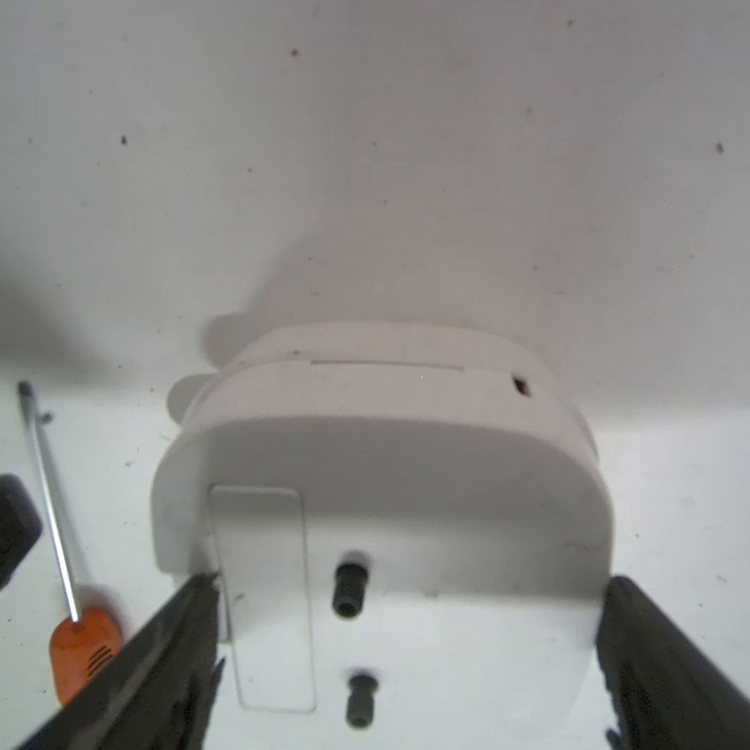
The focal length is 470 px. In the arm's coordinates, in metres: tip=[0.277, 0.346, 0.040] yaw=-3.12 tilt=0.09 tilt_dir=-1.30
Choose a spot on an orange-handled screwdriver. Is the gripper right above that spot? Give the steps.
Orange-handled screwdriver: pixel (86, 637)
Going straight down, the gripper lands at: (402, 601)
Offset right in the image: about -0.097 m
Offset up in the image: about -0.052 m
Image right, in the arm's axes = (cos(yaw), sin(yaw)) = (cos(-3.12), sin(-3.12)) = (-1.000, -0.022)
Image up, in the arm's axes = (-sin(yaw), cos(yaw)) = (0.022, -1.000)
Move = offset right * image right + offset up * image up = -0.097 * (-1.000, -0.022) + (-0.052) * (0.022, -1.000) = (0.096, 0.054) m
Target = tip + move = (0.277, 0.346) + (0.096, 0.054) = (0.373, 0.400) m
Length of the move = sqrt(0.096^2 + 0.054^2) = 0.110 m
Lined up (within 0.02 m)? 0.110 >= 0.02, so no
